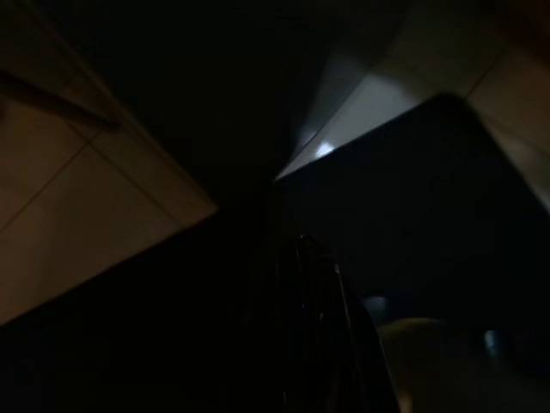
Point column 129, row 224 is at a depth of 67.9 centimeters.
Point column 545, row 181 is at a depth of 62.3 centimeters.
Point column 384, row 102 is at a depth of 66.9 centimeters.
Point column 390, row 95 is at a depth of 67.3 centimeters.
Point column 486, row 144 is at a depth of 64.1 centimeters.
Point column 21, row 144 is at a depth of 77.1 centimeters.
